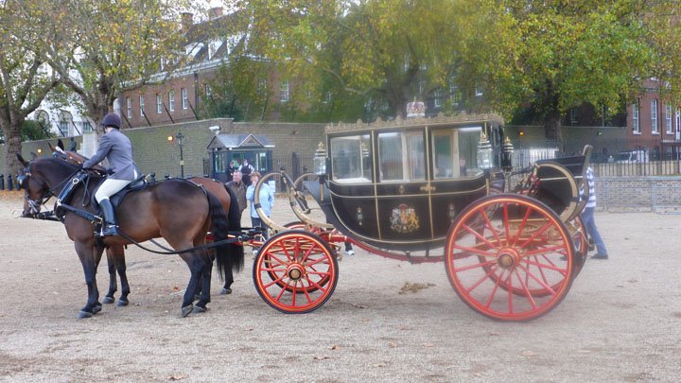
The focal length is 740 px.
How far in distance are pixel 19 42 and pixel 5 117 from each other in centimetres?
1372

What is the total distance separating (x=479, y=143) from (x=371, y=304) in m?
2.37

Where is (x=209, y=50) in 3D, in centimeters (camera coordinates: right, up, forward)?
(-857, 922, 4809)

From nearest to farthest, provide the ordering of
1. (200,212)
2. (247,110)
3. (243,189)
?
(200,212) < (243,189) < (247,110)

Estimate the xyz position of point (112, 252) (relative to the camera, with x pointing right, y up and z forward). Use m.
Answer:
(-2.97, -0.79, 9.55)

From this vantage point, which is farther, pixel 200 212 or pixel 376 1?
pixel 376 1

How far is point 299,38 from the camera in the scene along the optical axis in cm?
2778

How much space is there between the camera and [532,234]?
7578 mm

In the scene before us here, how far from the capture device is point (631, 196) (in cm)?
2306

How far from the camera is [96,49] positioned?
2641 cm

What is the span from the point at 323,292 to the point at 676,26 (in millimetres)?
31247

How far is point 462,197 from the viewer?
791cm

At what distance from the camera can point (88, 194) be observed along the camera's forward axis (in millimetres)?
8812

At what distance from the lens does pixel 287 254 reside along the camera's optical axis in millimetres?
8484

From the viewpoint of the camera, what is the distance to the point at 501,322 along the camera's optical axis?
24.2 feet

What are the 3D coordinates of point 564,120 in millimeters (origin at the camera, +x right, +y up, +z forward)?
(15556, 4933, 51125)

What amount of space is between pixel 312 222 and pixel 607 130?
46.1 m

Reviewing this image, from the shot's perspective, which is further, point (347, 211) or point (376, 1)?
point (376, 1)

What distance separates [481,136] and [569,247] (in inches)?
57.8

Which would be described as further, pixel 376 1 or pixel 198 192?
pixel 376 1

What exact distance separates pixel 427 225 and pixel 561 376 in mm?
2803

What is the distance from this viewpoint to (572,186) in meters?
7.75

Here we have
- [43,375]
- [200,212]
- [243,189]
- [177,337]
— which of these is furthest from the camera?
[243,189]
